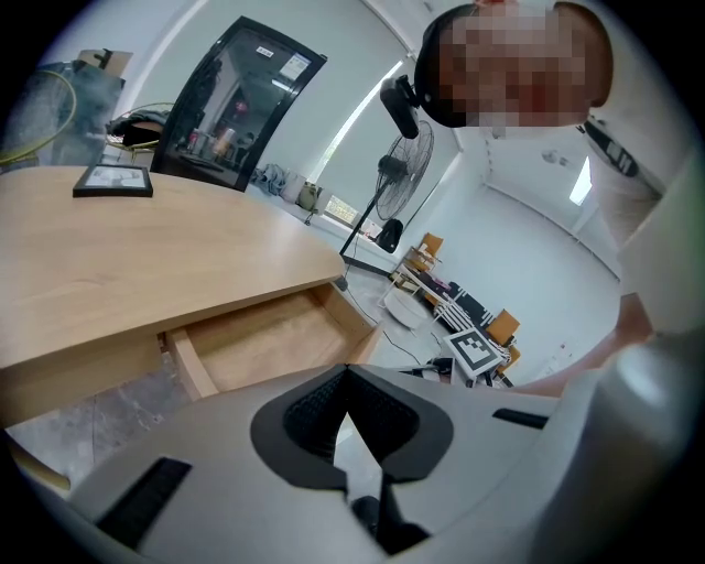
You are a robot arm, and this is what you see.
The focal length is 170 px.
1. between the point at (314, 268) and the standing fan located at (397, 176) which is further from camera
the standing fan located at (397, 176)
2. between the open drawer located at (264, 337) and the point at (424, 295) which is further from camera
the point at (424, 295)
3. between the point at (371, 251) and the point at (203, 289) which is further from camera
the point at (371, 251)
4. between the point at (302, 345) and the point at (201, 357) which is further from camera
the point at (302, 345)
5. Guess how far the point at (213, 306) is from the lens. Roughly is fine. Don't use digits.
thirteen centimetres
